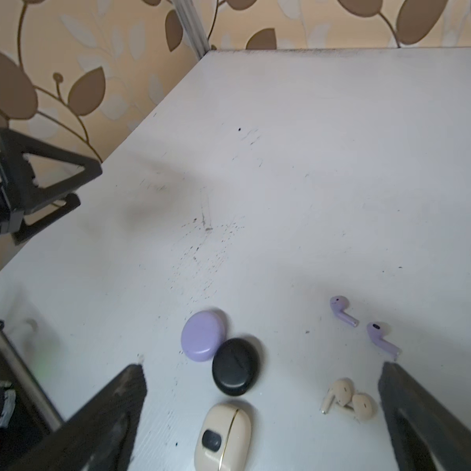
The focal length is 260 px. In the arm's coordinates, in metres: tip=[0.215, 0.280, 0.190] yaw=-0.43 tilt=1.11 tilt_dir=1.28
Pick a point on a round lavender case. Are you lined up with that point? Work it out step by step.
Round lavender case: at (201, 340)
Going straight down, the gripper lands at: (314, 411)
Error right in the picture ≈ -0.108 m
Error up in the picture ≈ 0.061 m
Picture right, in the arm's axes = (cos(yaw), sin(yaw)) = (cos(-0.43), sin(-0.43)) = (0.909, -0.417)
Picture up, in the arm's axes = (-sin(yaw), cos(yaw)) = (0.417, 0.909)
Move = error right × picture right + error up × picture up = -0.108 × (0.909, -0.417) + 0.061 × (0.417, 0.909) = (-0.073, 0.100) m
Target = tip + move = (0.215, 0.280) + (-0.073, 0.100) = (0.142, 0.380) m
Distance to move = √((-0.073)² + 0.100²) = 0.124 m
Lined up (within 0.02 m)? 0.124 ≥ 0.02, so no
